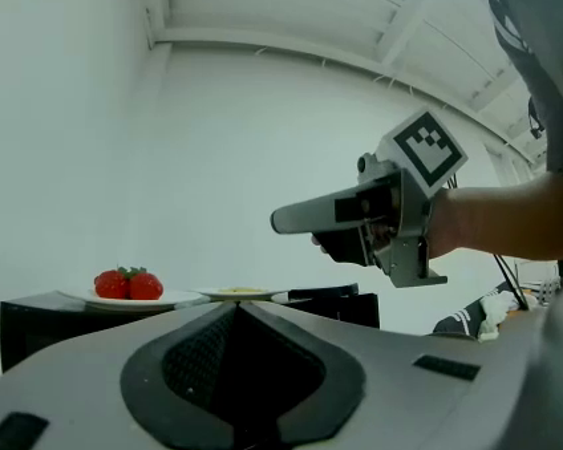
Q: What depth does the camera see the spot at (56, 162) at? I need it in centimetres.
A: 36.7
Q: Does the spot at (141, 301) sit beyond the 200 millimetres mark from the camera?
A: Nope.
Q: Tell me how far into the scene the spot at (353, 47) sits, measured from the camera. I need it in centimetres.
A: 141.5
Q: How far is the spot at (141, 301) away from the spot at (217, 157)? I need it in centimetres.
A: 96.2
